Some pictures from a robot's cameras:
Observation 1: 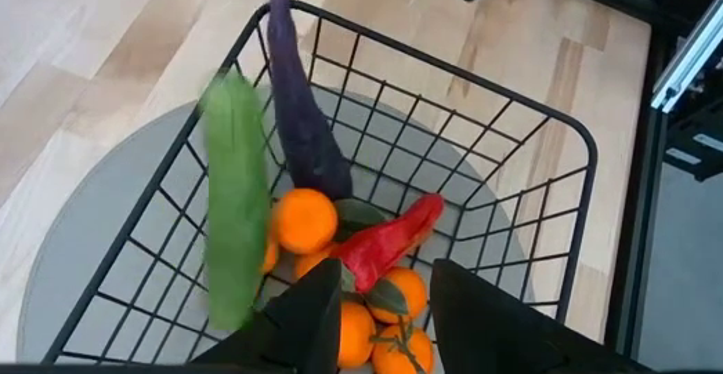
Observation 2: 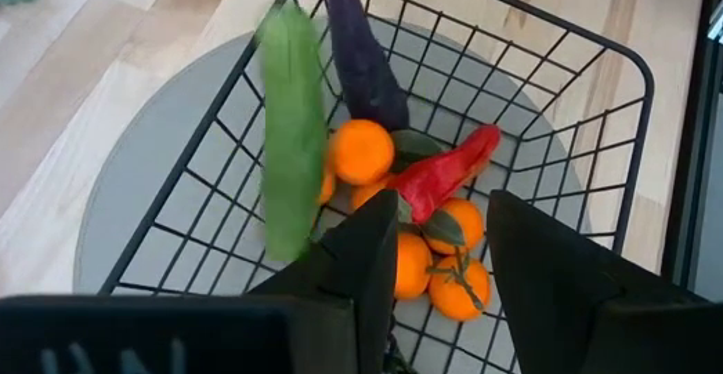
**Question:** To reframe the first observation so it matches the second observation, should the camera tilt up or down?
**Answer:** down

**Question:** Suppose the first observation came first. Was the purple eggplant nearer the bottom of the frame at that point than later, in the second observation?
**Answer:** yes

